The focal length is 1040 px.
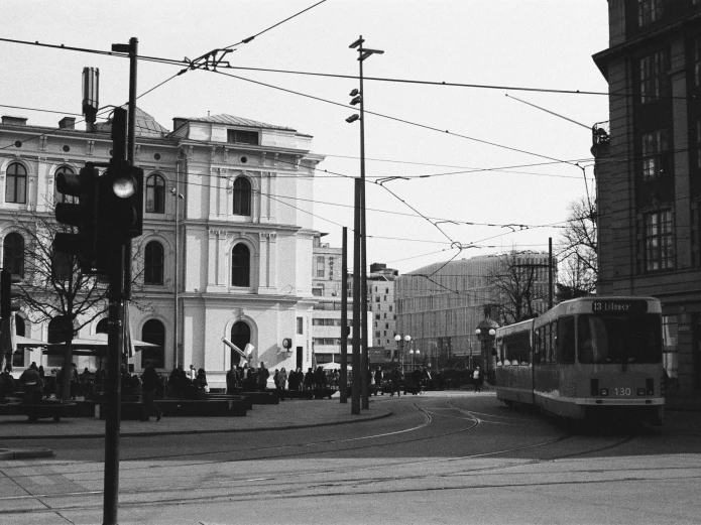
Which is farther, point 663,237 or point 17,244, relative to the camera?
point 17,244

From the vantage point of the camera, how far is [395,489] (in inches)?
499

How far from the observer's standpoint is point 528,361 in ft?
99.3

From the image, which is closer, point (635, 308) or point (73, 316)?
point (635, 308)

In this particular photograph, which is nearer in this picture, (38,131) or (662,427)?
(662,427)

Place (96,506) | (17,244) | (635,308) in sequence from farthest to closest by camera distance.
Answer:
(17,244), (635,308), (96,506)

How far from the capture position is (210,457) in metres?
17.3

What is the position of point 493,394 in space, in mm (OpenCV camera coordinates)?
(7958, 7343, 57649)

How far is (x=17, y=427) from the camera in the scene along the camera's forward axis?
25351 mm

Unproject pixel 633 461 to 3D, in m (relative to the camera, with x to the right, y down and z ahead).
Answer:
(4.48, 3.14, 16.42)

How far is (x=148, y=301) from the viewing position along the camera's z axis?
6590 centimetres

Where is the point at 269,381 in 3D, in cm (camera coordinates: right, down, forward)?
(-537, 791, 6892)

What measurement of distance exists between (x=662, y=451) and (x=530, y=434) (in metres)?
5.17

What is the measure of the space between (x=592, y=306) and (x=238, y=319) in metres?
46.7

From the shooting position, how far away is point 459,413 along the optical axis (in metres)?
34.4

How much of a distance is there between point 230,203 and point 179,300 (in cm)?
715

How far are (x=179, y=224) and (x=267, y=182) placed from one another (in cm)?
637

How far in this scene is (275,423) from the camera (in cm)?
2798

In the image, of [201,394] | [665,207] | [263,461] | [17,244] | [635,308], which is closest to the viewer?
[263,461]

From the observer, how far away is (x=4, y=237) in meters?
62.3

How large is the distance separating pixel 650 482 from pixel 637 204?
32088 mm

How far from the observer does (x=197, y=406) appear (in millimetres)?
31689

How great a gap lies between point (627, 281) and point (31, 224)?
33.3m
